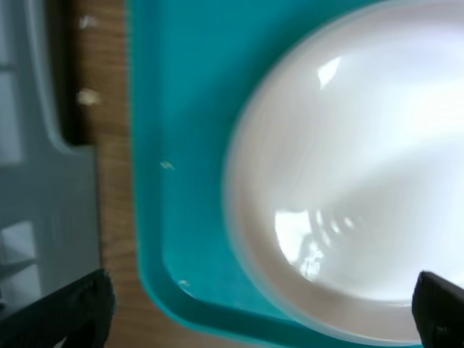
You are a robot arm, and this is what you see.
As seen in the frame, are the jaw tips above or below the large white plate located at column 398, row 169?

In the frame, the jaw tips are below the large white plate located at column 398, row 169.

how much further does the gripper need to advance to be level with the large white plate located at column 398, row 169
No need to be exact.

Around 4 inches forward.

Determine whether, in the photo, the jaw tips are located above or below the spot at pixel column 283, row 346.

The jaw tips appear above the spot at pixel column 283, row 346 in the photo.

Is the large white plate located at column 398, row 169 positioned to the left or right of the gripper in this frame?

I'd say right.

